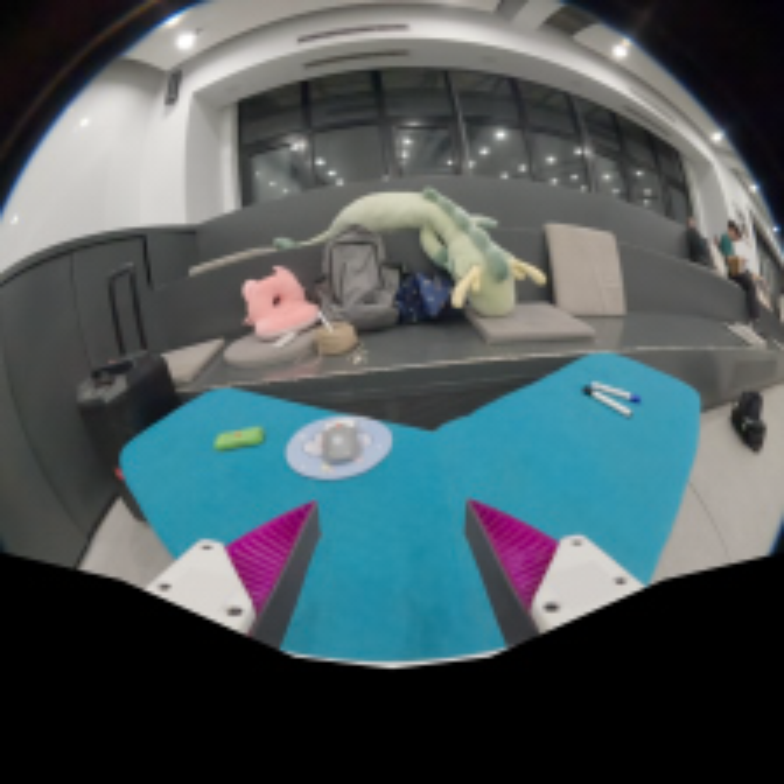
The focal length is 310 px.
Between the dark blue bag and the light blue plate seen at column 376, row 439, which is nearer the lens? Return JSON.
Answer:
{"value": "light blue plate"}
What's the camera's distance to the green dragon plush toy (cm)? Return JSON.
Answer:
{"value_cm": 110.4}
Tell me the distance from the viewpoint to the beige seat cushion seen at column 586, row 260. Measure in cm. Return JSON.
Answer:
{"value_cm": 119.7}
